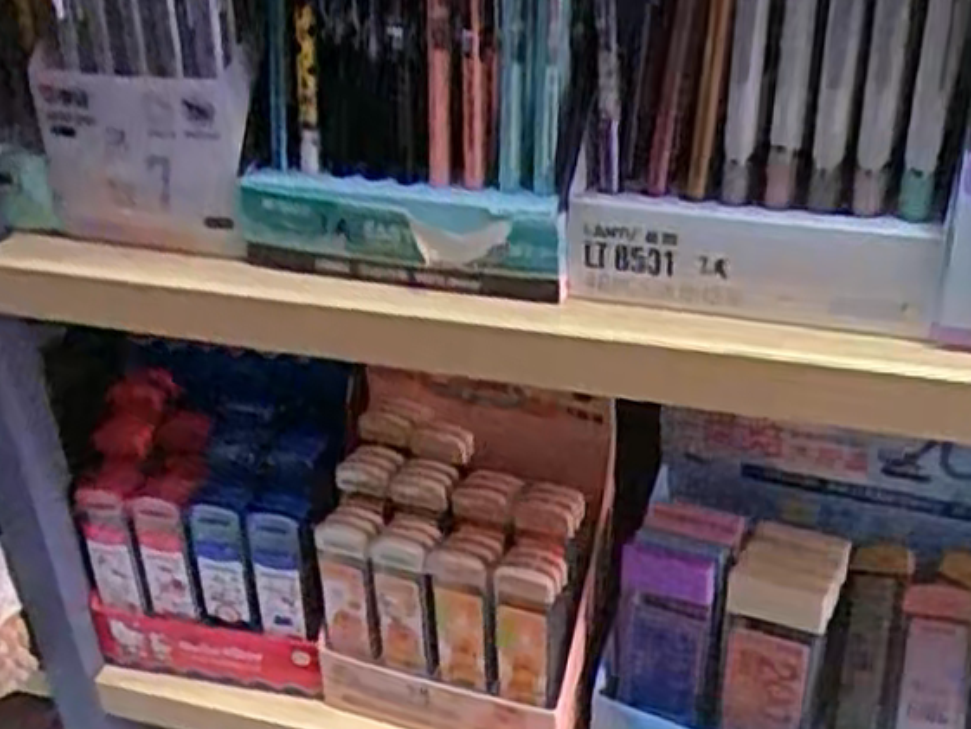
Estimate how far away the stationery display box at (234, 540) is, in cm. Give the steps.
Opposite edges: (223, 345), (178, 676)
Real span ≈ 18.1 cm
Span in pixels = sqrt((223 - 178)^2 + (676 - 345)^2) = 334 px
Focal length ≈ 1210 px
Depth = focal length * real span / span in pixels = 1210 * 18.1 / 334 = 65.6 cm
